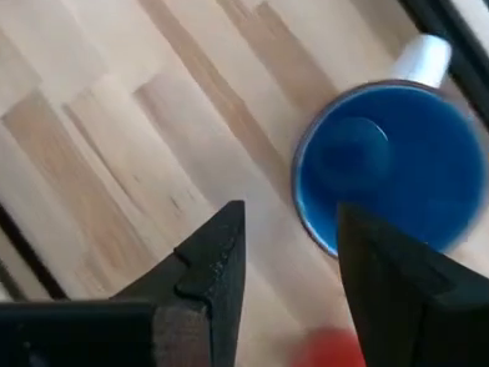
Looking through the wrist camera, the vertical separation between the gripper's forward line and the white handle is 1 inch up.
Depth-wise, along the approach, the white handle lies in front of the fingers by 4 inches.
